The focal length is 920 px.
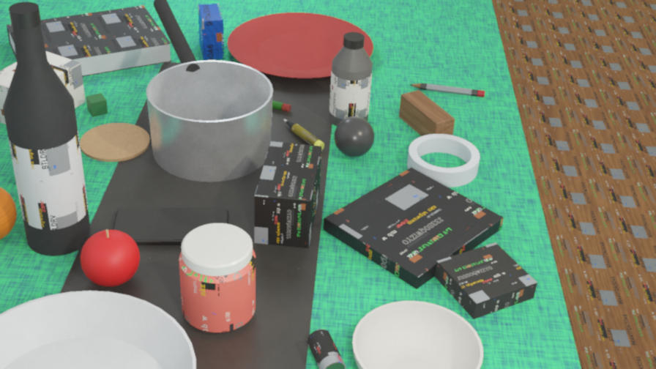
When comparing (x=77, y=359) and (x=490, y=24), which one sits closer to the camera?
(x=77, y=359)

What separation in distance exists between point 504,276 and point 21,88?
576 millimetres

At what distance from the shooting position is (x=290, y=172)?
1.132m

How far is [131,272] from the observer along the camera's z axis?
103.8 centimetres

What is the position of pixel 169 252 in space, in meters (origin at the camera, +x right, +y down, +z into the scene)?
(-0.191, 0.082, 1.110)

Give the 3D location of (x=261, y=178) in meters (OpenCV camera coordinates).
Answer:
(-0.081, -0.008, 1.119)

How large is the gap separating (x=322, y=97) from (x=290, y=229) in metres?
0.375

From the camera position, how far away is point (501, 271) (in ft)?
3.510

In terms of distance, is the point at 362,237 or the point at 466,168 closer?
the point at 362,237

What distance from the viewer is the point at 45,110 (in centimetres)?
99.0

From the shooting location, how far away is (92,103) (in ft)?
4.416

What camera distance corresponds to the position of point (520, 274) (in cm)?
106.7

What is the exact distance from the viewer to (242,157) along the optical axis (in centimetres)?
122.9

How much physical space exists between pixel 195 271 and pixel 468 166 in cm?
45.7

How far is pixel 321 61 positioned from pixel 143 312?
0.675m

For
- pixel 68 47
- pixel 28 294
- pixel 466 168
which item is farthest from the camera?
pixel 68 47

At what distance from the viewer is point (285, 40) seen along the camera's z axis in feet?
5.193
